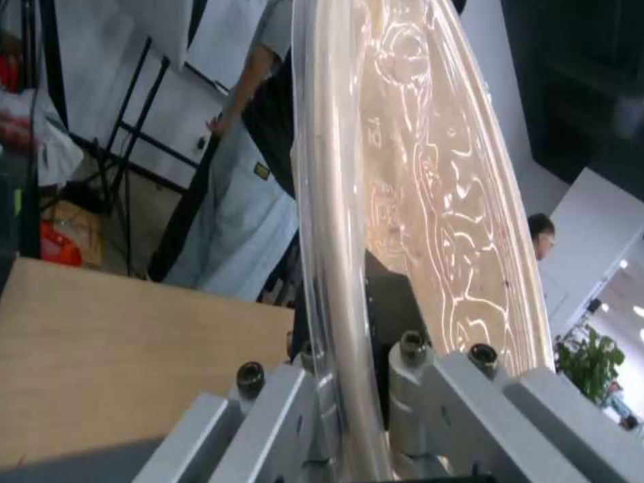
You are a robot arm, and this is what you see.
<question>Is distance camera to pixel (26, 361) smaller than 700 millimeters? Return a boolean.</question>
<answer>true</answer>
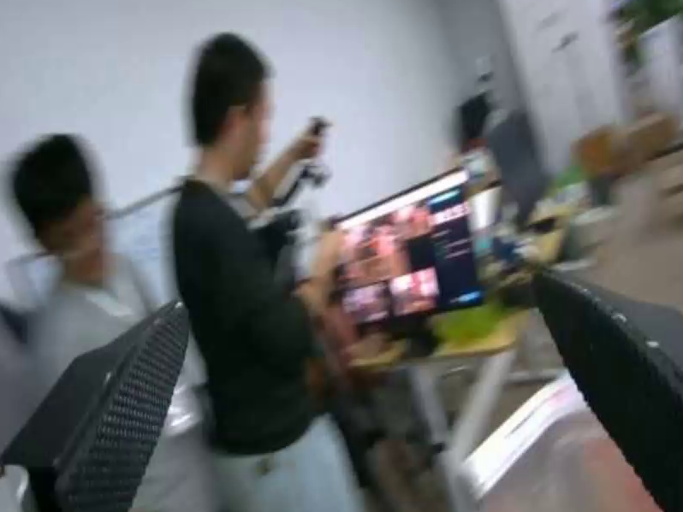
<question>Is distance camera to pixel (246, 431) smaller than 2000 millimeters? Return a boolean.</question>
<answer>true</answer>
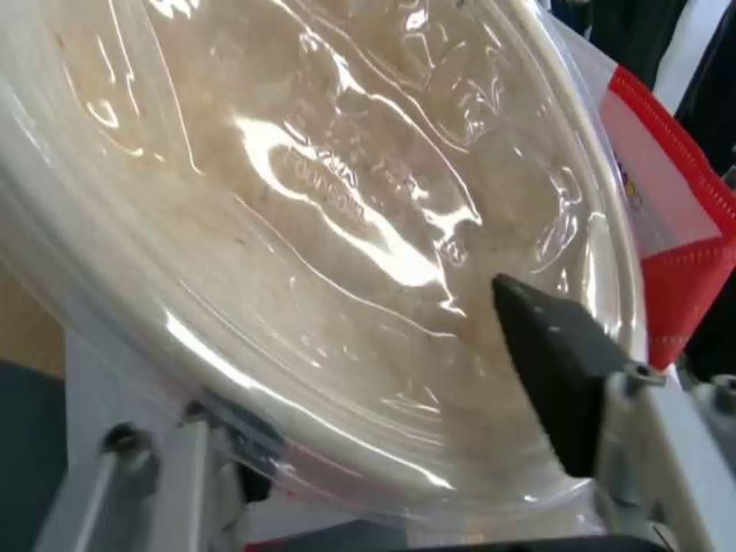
<question>Is distance camera to pixel (47, 397) smaller than 370 millimeters? Return a boolean.</question>
<answer>true</answer>
